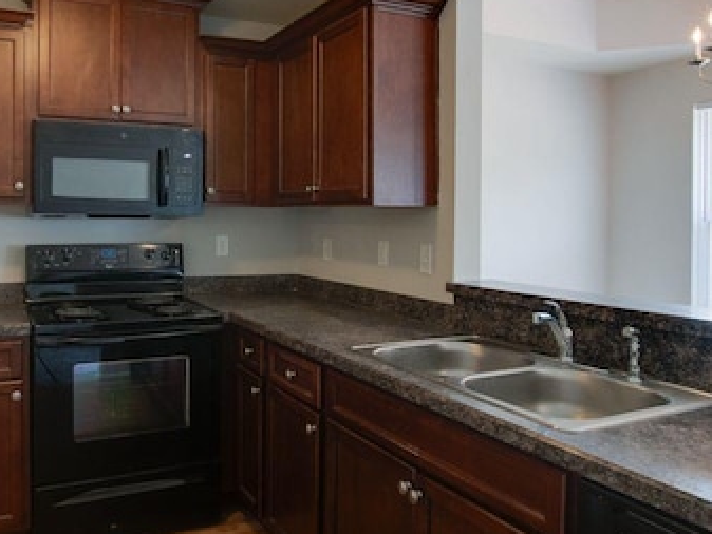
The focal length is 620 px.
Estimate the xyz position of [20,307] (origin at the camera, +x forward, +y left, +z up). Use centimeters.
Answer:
(275, 159, -19)

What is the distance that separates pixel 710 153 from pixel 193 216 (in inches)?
148

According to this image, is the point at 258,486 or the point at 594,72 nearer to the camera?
the point at 258,486

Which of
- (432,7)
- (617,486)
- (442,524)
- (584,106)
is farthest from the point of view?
(584,106)

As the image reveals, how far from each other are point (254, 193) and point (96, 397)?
128cm

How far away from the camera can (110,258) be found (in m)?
3.00

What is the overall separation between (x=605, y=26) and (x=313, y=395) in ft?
11.6

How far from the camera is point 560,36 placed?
4260mm

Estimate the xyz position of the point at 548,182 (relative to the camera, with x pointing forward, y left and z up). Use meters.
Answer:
(4.88, -1.39, 0.65)

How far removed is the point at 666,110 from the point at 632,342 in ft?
11.9

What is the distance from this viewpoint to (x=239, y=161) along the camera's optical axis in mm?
3138

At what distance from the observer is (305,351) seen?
7.34ft

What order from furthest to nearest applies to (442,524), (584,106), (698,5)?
(584,106)
(698,5)
(442,524)

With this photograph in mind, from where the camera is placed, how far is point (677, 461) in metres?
1.30

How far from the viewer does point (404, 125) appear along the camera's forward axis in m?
2.52

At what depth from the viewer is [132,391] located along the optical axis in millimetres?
2573

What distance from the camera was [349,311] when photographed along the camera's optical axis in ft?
9.81

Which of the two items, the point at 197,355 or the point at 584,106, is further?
the point at 584,106

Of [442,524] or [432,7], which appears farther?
[432,7]

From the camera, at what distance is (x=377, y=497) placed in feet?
6.35

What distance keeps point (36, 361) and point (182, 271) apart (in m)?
1.04

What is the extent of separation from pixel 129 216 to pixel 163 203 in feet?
0.55

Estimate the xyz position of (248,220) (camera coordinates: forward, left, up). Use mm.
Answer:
(3495, 630, 269)
